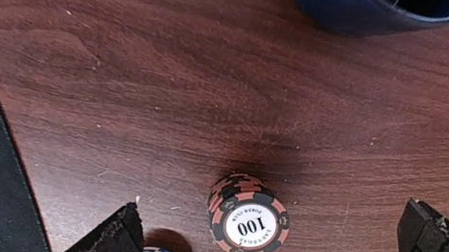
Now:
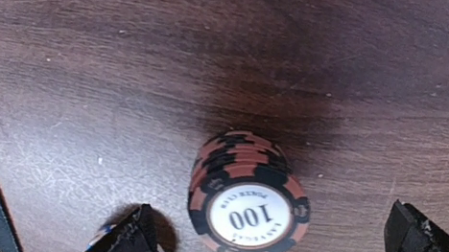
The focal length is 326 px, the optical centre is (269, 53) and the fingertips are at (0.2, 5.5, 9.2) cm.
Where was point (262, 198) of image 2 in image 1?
[258, 213]
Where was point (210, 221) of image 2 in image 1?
[225, 231]
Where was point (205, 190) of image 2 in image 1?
[222, 209]
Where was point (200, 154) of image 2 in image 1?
[214, 189]
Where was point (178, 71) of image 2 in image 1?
[197, 135]
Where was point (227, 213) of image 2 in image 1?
[236, 224]
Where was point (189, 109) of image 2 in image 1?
[205, 160]
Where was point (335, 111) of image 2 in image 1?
[302, 158]
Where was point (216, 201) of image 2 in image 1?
[229, 216]
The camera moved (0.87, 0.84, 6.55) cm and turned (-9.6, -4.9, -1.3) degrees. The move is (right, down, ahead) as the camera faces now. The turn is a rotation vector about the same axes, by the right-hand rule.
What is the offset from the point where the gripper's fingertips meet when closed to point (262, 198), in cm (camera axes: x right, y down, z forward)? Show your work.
In image 1: (258, 213)
Lens distortion: too large to triangulate
Depth by eye ≈ 9.6 cm
Right of the camera ≈ -0.2 cm
Down from the camera ≈ 4.6 cm
From the fingertips = (right, down, depth) − fingertips = (-0.2, 4.6, 9.6) − (0.2, 5.5, 9.2) = (-0.4, -0.9, 0.4) cm
Between the fingers? maybe
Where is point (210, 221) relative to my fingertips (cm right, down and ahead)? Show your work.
In image 1: (225, 231)
Lens distortion: too large to triangulate
Depth by eye ≈ 9.6 cm
Right of the camera ≈ -1.9 cm
Down from the camera ≈ 5.5 cm
From the fingertips = (right, down, depth) − fingertips = (-1.9, 5.5, 9.6) − (0.2, 5.5, 9.2) = (-2.1, 0.0, 0.4) cm
Between the fingers? maybe
